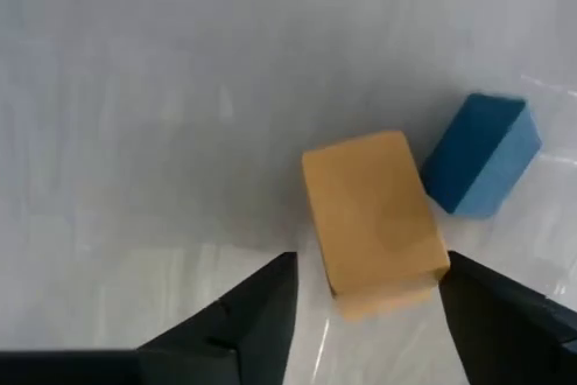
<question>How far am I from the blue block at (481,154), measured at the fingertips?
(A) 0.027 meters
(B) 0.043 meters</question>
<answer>B</answer>
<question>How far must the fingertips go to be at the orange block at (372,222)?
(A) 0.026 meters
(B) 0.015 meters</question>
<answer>A</answer>
